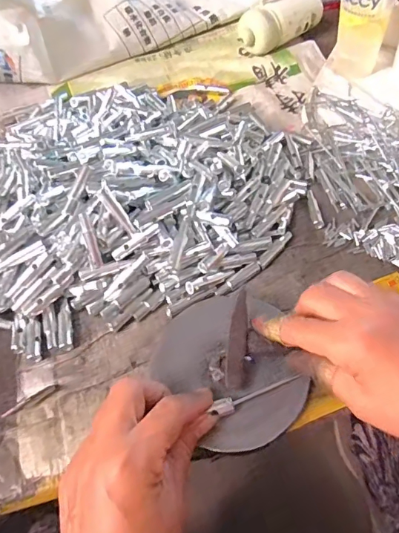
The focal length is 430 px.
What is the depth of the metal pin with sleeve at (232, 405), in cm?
32.4
